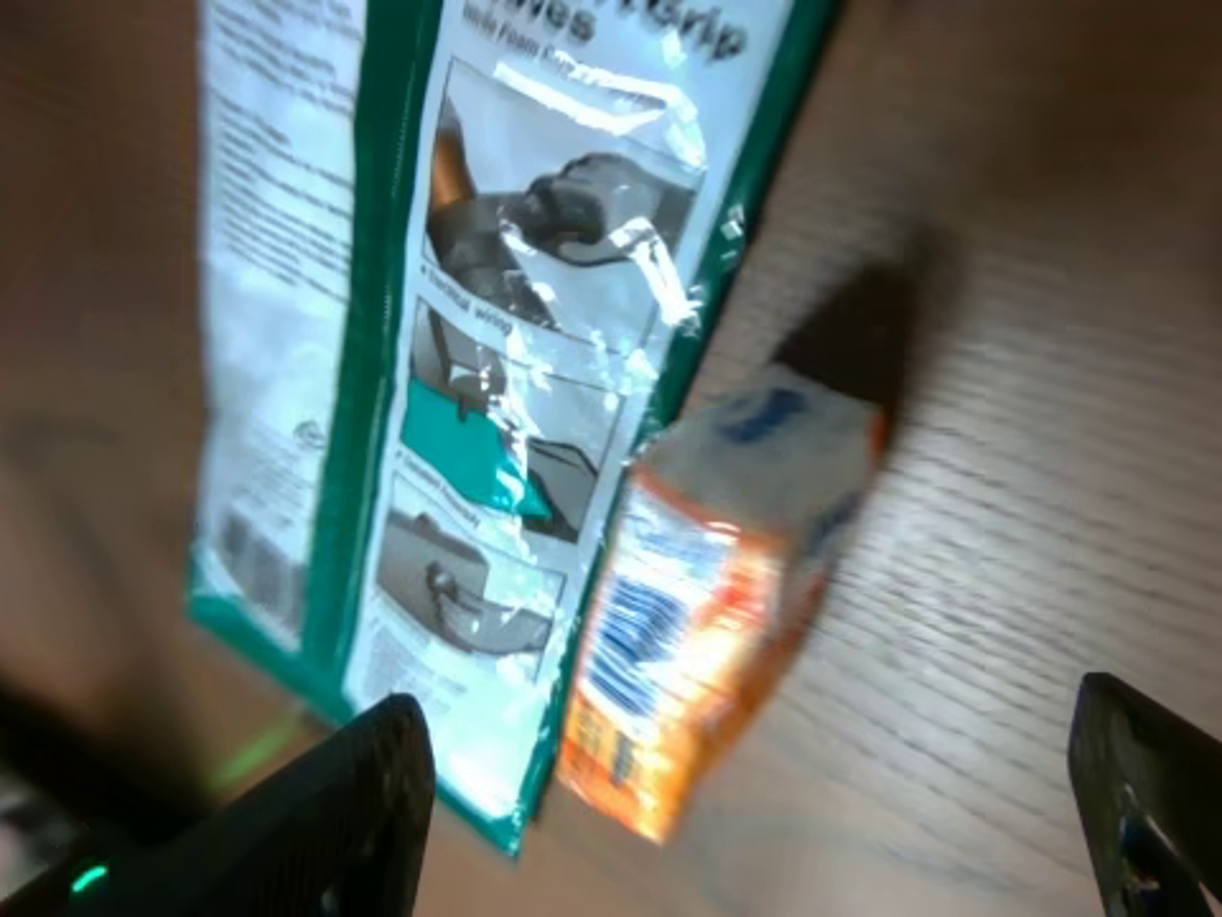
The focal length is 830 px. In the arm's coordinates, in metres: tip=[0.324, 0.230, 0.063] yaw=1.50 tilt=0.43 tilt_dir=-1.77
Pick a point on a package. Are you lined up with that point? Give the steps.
Package: at (490, 161)
Going straight down, the gripper lands at: (900, 504)
Error right in the image ≈ -0.075 m
Error up in the image ≈ 0.062 m
Image right, in the arm's axes = (cos(yaw), sin(yaw)) = (cos(1.50), sin(1.50)) = (0.071, 0.997)
Image up, in the arm's axes = (-sin(yaw), cos(yaw)) = (-0.997, 0.071)
Move = error right × image right + error up × image up = -0.075 × (0.071, 0.997) + 0.062 × (-0.997, 0.071) = (-0.067, -0.070) m
Target = tip + move = (0.324, 0.230) + (-0.067, -0.070) = (0.257, 0.160) m
Length of the move = √((-0.067)² + (-0.070)²) = 0.097 m
Lined up (within 0.02 m)? 0.097 ≥ 0.02, so no
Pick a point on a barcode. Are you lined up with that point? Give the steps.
Barcode: at (268, 574)
Going straight down, the gripper lands at: (900, 504)
Error right in the image ≈ -0.181 m
Error up in the image ≈ -0.054 m
Image right, in the arm's axes = (cos(yaw), sin(yaw)) = (cos(1.50), sin(1.50)) = (0.071, 0.997)
Image up, in the arm's axes = (-sin(yaw), cos(yaw)) = (-0.997, 0.071)
Move = error right × image right + error up × image up = -0.181 × (0.071, 0.997) + (-0.054) × (-0.997, 0.071) = (0.041, -0.184) m
Target = tip + move = (0.324, 0.230) + (0.041, -0.184) = (0.365, 0.046) m
Length of the move = √(0.041² + (-0.184)²) = 0.189 m
Lined up (within 0.02 m)? 0.189 ≥ 0.02, so no
